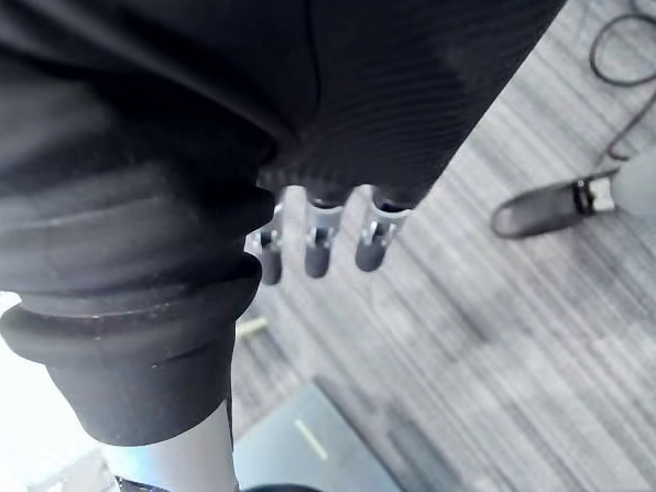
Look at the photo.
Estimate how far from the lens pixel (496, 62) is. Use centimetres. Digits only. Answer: 8.3
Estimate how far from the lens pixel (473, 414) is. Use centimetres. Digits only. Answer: 71.1
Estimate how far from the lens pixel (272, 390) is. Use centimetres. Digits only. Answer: 81.9
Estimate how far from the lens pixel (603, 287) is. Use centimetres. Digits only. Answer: 56.0
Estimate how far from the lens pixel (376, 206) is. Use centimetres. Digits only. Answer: 13.8
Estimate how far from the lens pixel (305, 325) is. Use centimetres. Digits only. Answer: 88.0
